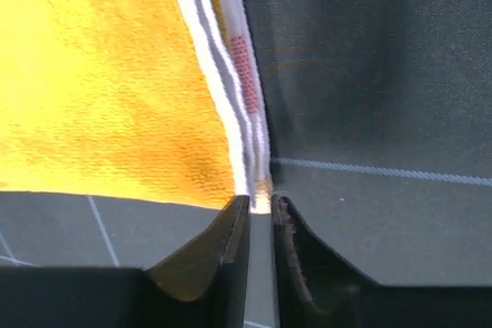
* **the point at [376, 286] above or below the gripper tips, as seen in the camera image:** below
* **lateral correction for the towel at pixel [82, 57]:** left
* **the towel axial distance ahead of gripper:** 1.8 in
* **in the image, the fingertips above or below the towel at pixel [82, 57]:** below
